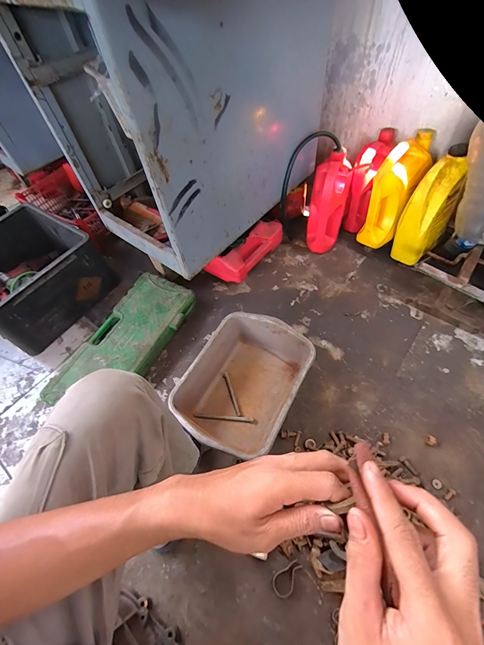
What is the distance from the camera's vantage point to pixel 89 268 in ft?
3.180

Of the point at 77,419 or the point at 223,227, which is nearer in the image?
the point at 77,419

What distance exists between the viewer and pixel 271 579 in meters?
0.596

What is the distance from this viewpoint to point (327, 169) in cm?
89.5

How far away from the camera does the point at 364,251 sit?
1.073 m

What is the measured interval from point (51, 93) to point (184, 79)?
14.68 inches

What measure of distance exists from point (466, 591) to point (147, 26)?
0.707 m

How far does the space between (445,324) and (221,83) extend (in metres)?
0.869

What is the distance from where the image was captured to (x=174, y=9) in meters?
0.429

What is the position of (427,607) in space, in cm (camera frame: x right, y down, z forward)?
(9.8, 15.0, 15.8)

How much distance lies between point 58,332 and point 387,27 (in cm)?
128.1

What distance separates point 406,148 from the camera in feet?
2.801

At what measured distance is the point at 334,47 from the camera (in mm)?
901

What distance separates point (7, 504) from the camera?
0.299m

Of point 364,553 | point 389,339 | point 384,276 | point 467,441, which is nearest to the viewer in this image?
point 364,553

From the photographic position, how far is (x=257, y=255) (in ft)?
3.374

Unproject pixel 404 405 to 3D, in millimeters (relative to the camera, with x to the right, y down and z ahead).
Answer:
(418, 214, 771)

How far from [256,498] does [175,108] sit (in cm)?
62.6

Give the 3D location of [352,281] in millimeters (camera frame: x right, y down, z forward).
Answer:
(372, -140, 1016)

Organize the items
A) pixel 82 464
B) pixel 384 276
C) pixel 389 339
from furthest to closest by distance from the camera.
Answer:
pixel 384 276, pixel 389 339, pixel 82 464

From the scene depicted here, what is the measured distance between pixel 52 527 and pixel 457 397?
0.881 meters

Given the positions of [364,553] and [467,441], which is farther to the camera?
[467,441]
